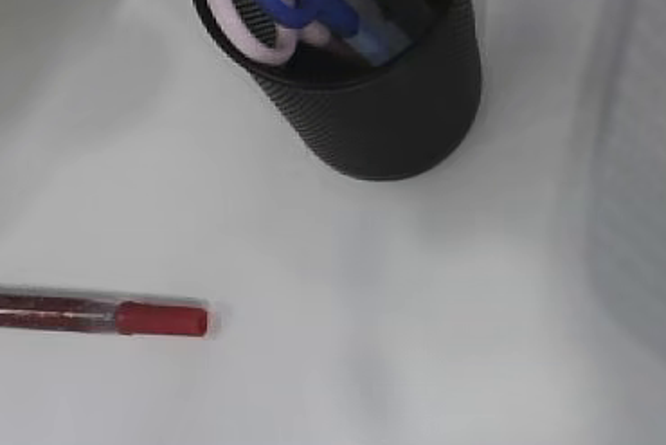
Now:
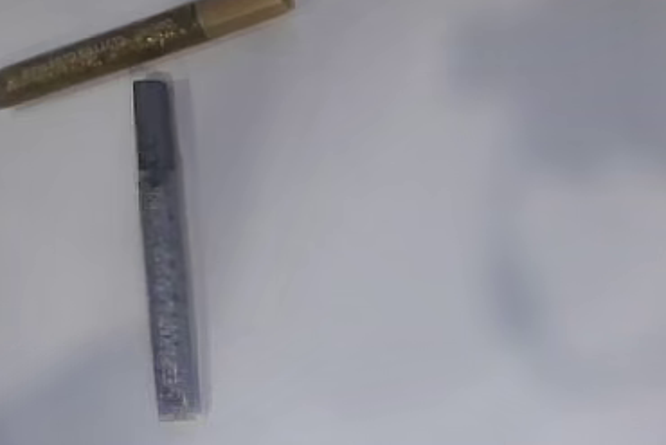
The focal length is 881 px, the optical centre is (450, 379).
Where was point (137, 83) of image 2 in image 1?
out of view
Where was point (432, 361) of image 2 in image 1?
out of view
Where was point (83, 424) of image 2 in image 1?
out of view
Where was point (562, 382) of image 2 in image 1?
out of view
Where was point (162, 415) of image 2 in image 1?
out of view
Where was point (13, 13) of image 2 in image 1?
out of view
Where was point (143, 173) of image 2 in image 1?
out of view
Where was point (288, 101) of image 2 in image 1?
out of view
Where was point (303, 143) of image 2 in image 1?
out of view
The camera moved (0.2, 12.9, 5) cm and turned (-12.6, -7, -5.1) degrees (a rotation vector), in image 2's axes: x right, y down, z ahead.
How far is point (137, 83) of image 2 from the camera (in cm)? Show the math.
Same point in image 1: out of view, so can't triangulate
Depth ≈ 33.5 cm
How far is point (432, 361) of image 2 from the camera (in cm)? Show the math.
Same point in image 1: out of view, so can't triangulate
Depth ≈ 33.5 cm
